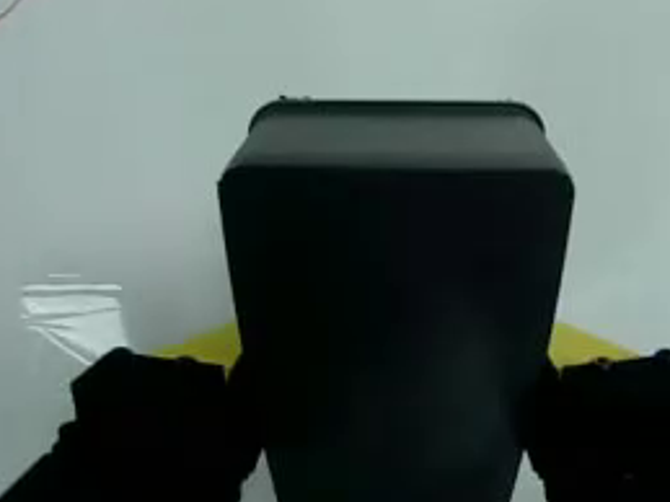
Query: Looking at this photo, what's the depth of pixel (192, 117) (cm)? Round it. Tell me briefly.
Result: About 18 cm.
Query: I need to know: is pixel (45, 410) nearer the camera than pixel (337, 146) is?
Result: No.
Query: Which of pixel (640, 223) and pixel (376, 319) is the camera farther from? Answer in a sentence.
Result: Pixel (640, 223) is deeper.
